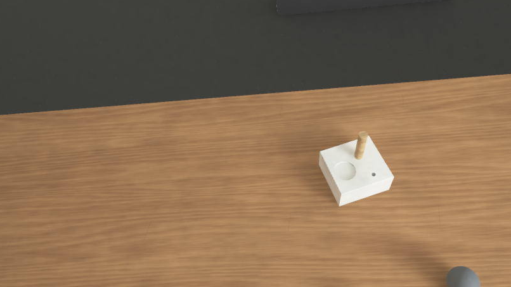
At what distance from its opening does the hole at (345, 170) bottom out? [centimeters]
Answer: around 0.3 cm
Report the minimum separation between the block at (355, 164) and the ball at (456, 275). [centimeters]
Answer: around 14.3 cm
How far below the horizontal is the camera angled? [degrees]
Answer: around 56°
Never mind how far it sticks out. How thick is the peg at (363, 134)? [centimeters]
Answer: around 1.3 cm
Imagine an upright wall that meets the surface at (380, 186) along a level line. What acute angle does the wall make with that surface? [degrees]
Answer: around 0°
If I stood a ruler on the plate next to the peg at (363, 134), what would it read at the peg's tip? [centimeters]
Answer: around 6.0 cm
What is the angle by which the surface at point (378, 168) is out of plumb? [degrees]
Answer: around 90°
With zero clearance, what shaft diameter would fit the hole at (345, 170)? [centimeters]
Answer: around 3.4 cm
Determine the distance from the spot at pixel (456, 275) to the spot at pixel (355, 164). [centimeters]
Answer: around 20.1 cm
